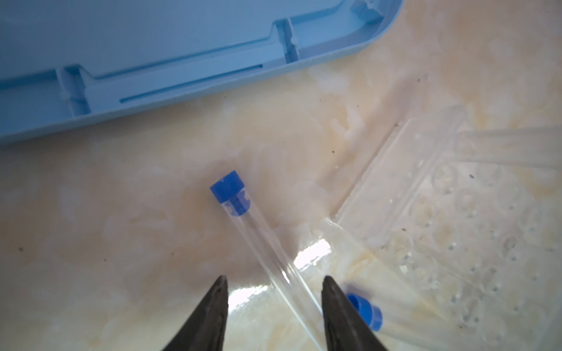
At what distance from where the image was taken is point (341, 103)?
0.118 meters

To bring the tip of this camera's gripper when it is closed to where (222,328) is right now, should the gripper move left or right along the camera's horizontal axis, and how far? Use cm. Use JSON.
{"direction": "left", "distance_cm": 2.1}

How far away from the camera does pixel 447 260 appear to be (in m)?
0.136

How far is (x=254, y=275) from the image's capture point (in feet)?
0.380

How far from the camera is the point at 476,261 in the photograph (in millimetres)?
140

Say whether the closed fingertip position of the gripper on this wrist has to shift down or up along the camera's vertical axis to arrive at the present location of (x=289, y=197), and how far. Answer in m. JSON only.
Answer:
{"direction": "up", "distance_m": 0.038}

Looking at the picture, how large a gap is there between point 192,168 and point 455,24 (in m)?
0.186

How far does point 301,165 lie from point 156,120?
0.082m

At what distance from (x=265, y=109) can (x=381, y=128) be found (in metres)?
0.074

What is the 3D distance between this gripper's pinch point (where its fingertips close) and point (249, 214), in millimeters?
38

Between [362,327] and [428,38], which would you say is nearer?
[362,327]

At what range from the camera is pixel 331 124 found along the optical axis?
0.118 metres

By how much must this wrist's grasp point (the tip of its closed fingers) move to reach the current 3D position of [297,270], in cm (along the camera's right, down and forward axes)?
(1.5, 0.4, 2.6)

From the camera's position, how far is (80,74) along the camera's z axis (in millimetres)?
92

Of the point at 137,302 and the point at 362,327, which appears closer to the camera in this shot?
the point at 362,327

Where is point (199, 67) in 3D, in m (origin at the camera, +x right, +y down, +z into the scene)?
(-0.037, -0.050, 0.099)

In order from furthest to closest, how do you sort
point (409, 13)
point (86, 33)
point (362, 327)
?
point (409, 13)
point (86, 33)
point (362, 327)

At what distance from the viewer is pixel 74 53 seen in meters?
0.091

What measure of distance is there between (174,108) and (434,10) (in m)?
0.169

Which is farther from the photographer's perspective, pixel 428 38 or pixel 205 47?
pixel 428 38

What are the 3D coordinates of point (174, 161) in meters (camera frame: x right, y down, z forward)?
(-0.053, -0.007, 0.106)

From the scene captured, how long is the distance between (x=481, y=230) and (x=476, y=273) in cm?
2.9

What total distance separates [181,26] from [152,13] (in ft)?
0.046

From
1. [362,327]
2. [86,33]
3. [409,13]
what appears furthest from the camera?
[409,13]

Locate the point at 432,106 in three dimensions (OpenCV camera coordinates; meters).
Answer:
(0.104, -0.042, 0.128)

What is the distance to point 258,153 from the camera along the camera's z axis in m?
0.112

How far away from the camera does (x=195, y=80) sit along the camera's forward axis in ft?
0.326
